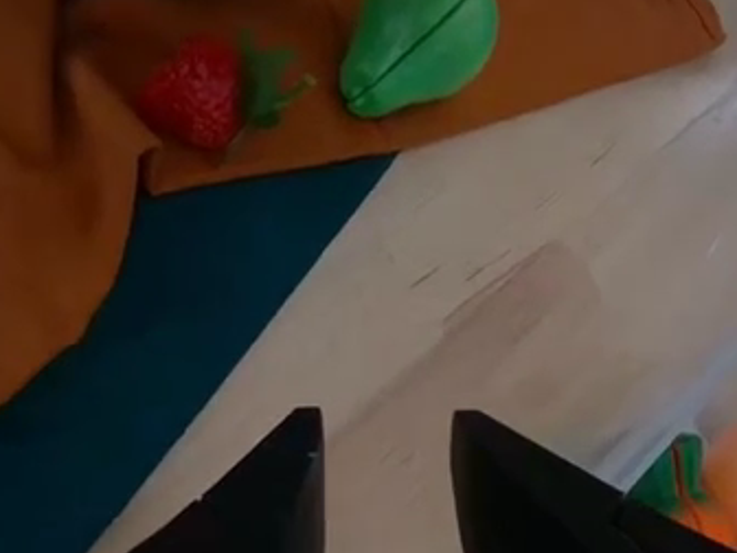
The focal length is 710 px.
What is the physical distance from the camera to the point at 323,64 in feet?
0.846

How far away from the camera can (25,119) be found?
0.198 meters

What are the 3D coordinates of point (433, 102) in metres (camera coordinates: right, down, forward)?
(0.024, -0.067, 0.281)

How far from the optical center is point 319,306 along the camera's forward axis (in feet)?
0.777

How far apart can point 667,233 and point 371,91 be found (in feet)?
0.534

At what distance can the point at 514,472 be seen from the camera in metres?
0.081

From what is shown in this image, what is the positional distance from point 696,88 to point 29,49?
0.311 m

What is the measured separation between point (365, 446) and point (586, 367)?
10.3 cm

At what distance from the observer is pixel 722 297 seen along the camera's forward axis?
1.089 ft

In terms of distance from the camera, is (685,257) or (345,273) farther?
(685,257)

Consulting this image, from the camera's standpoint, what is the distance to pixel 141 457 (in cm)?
19.4

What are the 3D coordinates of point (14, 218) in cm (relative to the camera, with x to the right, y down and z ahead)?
(-9.9, -1.6, 19.3)

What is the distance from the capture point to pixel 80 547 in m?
0.180

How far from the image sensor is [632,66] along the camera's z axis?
0.348 meters

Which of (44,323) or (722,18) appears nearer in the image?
(44,323)

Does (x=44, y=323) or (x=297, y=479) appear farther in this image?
(x=44, y=323)

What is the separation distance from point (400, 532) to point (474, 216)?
0.122 metres

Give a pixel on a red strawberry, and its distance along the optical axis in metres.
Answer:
[202,93], 0.210 metres
